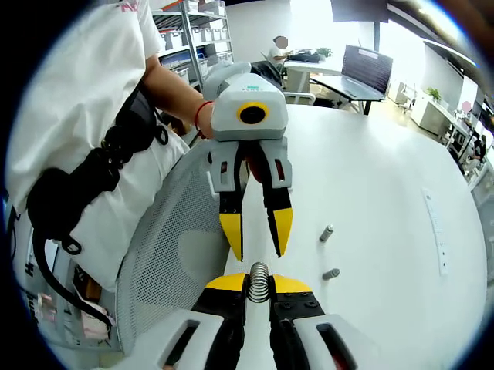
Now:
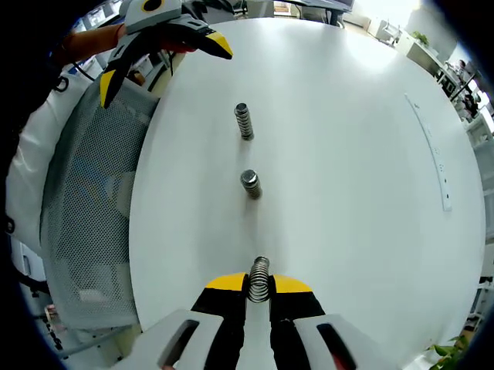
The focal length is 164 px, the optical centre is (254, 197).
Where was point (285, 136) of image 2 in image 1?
[343, 240]
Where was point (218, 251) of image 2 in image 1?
hidden
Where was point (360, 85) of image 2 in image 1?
[389, 191]
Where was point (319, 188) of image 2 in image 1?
[360, 273]
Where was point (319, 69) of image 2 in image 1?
[364, 180]
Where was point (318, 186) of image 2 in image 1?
[359, 271]
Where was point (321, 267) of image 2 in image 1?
[356, 317]
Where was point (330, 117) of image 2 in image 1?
[369, 225]
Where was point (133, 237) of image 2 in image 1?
hidden
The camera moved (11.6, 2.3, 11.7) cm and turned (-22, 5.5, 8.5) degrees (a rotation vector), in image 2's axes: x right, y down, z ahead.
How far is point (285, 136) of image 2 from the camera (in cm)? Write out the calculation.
Match in image 1: (343, 240)
Lens distortion: too large to triangulate
Estimated depth: about 19.9 cm
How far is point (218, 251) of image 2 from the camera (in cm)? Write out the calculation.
Match in image 1: hidden, so can't triangulate
Estimated depth: about 17.6 cm
